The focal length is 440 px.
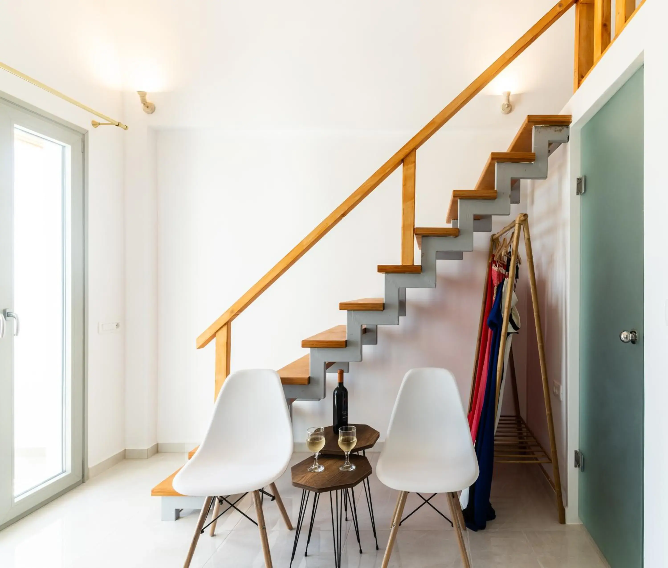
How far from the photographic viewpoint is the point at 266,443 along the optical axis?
229cm

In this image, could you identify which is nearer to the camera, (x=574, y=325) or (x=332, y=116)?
(x=574, y=325)

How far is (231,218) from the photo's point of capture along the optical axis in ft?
11.9

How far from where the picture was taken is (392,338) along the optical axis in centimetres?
356

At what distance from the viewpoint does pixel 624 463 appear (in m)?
1.91

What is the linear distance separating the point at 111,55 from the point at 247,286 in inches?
81.3

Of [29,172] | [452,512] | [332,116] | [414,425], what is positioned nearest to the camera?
[452,512]

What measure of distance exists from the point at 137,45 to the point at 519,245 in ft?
11.2

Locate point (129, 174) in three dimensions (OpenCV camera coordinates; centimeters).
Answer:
(-163, -87, 354)

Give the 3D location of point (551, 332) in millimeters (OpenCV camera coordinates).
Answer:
(1405, 311, 2855)

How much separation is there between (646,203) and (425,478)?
1.43 meters

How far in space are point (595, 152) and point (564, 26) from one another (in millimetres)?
1706

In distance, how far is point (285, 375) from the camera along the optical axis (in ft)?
8.89

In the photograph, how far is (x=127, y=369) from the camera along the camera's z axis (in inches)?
140

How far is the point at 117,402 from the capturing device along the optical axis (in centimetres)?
346

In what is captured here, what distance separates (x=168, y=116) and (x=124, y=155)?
1.54ft

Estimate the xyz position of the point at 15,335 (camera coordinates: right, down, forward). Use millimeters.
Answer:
(-1855, 300, 2574)

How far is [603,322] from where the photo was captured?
2137mm

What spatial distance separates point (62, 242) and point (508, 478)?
349 centimetres

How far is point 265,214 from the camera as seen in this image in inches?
142

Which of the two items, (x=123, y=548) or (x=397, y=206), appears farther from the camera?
(x=397, y=206)

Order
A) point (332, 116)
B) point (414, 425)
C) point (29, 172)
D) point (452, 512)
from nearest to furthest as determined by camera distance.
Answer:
point (452, 512) < point (414, 425) < point (29, 172) < point (332, 116)

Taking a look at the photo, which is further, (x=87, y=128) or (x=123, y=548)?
(x=87, y=128)
